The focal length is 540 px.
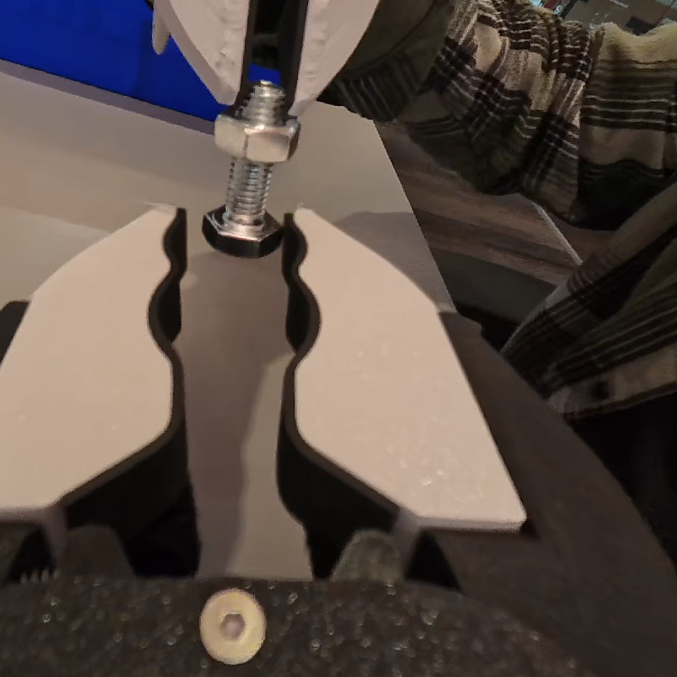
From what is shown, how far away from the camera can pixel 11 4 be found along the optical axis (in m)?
0.366

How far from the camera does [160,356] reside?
0.081 m

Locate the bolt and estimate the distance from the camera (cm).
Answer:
(249, 176), 11.0 cm

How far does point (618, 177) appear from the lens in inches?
15.15

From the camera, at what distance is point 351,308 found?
0.097 meters

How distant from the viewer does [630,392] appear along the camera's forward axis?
36.0 centimetres

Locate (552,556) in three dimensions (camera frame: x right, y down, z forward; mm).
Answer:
(22, 22, 69)

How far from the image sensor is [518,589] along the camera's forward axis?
66 mm

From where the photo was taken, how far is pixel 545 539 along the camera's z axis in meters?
0.071

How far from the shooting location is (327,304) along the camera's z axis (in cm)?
9.6
